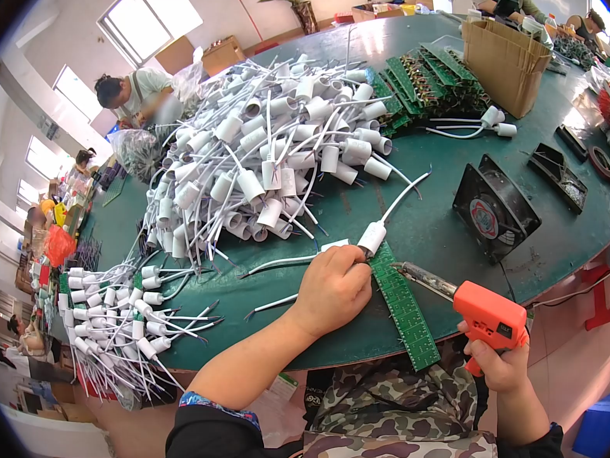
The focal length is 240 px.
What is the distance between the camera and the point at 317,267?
304 mm

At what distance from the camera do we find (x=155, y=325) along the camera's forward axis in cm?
40.3

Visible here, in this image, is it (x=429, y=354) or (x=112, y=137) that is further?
(x=112, y=137)

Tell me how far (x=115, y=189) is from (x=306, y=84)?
1023 mm

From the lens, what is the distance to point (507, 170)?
0.32 m

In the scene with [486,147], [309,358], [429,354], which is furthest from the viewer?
[486,147]

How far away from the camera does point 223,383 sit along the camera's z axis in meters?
0.26

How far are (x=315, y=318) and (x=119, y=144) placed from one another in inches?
33.62

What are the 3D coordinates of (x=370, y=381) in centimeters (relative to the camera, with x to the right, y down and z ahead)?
(11.6, 28.2, 36.1)

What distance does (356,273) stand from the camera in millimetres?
281

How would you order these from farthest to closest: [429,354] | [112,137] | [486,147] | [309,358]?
[112,137], [486,147], [309,358], [429,354]

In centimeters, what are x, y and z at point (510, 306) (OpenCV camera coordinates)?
(18.6, 7.1, 14.7)

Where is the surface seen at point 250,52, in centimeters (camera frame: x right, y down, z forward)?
(-88.4, -272.4, 288.0)

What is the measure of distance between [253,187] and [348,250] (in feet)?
0.53

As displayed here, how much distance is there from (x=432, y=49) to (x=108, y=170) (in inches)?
56.98

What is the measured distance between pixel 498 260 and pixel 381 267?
0.601 ft

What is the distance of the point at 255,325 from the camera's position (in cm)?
37.1

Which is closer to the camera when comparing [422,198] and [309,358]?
[309,358]

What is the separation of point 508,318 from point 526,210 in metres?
0.14

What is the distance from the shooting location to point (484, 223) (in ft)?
0.84

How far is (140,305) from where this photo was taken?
1.351ft

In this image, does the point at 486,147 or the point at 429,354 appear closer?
the point at 429,354

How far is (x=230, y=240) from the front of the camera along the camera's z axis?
0.46m
